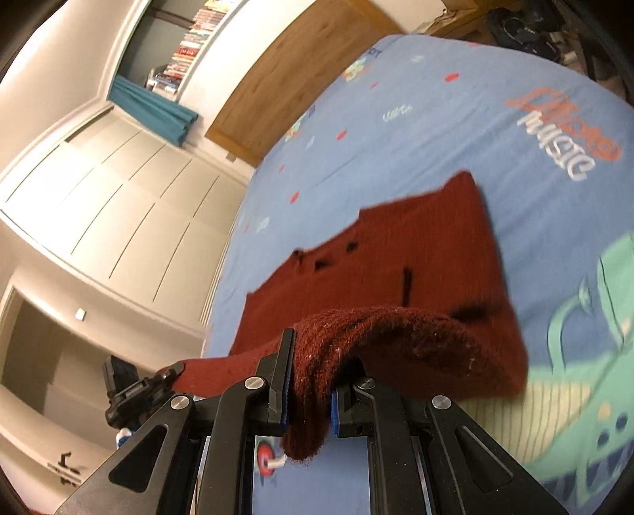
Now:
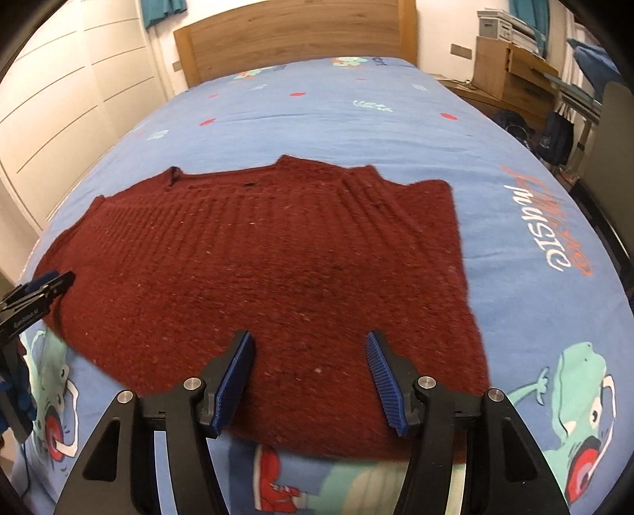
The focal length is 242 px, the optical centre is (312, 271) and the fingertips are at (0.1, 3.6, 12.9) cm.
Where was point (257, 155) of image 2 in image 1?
[344, 213]
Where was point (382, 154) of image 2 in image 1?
[422, 163]
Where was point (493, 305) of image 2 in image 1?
[528, 246]
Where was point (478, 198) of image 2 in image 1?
[498, 156]
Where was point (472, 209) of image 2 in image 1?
[497, 170]
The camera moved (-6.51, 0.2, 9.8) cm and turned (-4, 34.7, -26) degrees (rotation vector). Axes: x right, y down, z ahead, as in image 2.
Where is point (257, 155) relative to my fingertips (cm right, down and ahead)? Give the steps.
Same point in image 1: (344, 213)
Lens distortion: too large to triangulate
Depth by eye ≈ 29.8 cm
Right of the camera ≈ -7.6 cm
Down from the camera ≈ -15.8 cm
From the fingertips = (right, down, depth) − fingertips = (-7.6, -15.8, 29.8) − (0.1, 3.6, 12.9) = (-7.7, -19.4, 16.9) cm
If I closed now, would that point be between the fingertips? no
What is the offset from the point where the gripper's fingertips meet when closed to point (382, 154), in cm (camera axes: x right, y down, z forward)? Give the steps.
Same point in image 1: (422, 163)
Lens distortion: too large to triangulate
Depth by eye ≈ 27.5 cm
Right of the camera ≈ 9.0 cm
Down from the camera ≈ -15.0 cm
From the fingertips = (right, down, depth) − fingertips = (9.0, -15.0, 27.5) − (0.1, 3.6, 12.9) = (8.9, -18.6, 14.6) cm
If I closed now, would that point be between the fingertips? no
